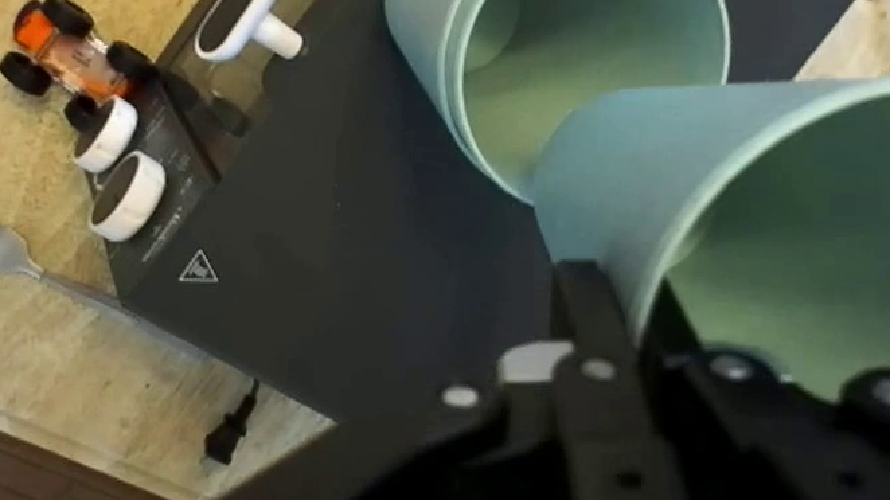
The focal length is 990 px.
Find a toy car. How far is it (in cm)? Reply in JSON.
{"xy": [65, 55], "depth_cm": 54.3}
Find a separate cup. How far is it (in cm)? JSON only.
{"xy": [883, 223], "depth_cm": 19.2}
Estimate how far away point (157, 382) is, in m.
0.661
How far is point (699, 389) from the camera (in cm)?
12.4
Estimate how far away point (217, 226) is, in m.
0.423
